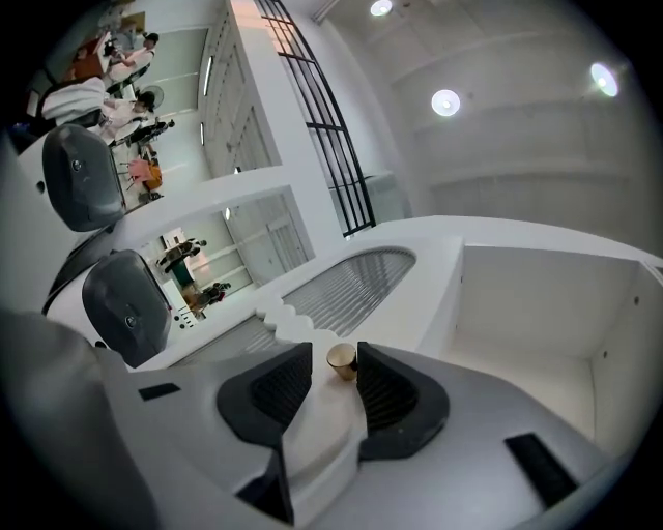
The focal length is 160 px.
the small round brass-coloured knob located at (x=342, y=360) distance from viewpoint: 0.11m
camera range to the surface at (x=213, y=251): 4.36m
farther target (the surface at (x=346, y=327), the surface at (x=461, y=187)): the surface at (x=461, y=187)
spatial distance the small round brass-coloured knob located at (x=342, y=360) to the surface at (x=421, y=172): 4.25m
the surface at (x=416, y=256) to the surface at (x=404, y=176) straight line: 3.66m
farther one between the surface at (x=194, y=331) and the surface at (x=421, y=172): the surface at (x=421, y=172)
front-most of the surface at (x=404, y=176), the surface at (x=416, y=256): the surface at (x=416, y=256)
